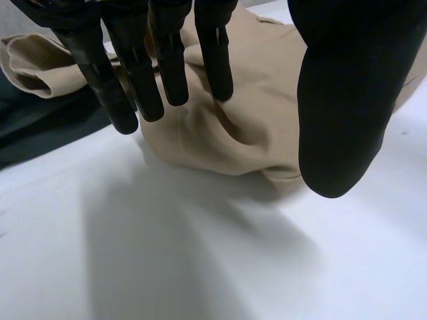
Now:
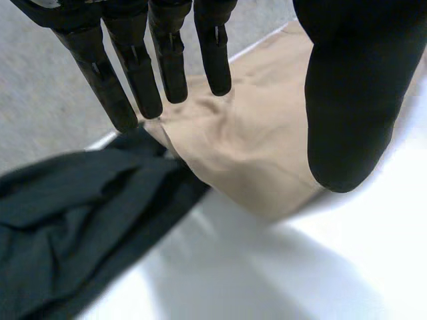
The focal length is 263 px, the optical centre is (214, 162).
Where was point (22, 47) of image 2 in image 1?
out of view
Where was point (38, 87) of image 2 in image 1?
out of view
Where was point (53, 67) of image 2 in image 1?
out of view
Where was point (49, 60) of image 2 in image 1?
out of view
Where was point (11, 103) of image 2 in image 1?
out of view
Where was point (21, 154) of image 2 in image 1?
out of view
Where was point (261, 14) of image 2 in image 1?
out of view
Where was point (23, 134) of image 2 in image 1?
out of view
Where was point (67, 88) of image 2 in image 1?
out of view
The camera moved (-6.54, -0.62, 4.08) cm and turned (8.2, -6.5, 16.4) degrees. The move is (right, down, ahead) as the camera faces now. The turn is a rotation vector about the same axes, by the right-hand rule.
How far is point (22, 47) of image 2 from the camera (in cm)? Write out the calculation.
Match in image 1: out of view, so can't triangulate
Estimated depth ≈ 49.7 cm
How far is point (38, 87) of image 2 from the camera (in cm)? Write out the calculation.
Match in image 1: out of view, so can't triangulate
Estimated depth ≈ 53.3 cm
